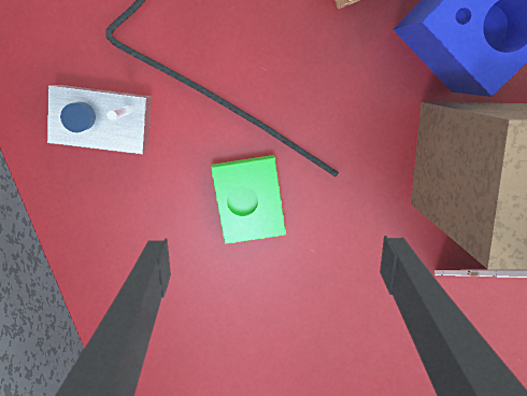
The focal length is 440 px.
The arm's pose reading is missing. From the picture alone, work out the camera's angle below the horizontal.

73°

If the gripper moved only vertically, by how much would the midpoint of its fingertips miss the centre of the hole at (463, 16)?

16 centimetres

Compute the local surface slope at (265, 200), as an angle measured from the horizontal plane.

0°

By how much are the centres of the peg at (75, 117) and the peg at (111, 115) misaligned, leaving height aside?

3 centimetres

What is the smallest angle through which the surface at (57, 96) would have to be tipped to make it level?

0°

